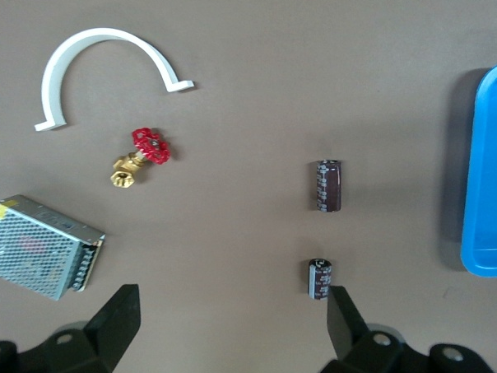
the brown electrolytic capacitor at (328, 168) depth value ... 15 in
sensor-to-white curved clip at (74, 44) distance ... 15 in
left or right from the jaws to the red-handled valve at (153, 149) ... left
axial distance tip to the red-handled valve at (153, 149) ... 8 in
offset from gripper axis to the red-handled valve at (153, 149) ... 4 in to the left / 3 in up
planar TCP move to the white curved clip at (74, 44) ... 8 in to the left / 8 in up
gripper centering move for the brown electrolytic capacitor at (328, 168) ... 4 in to the right / 2 in up
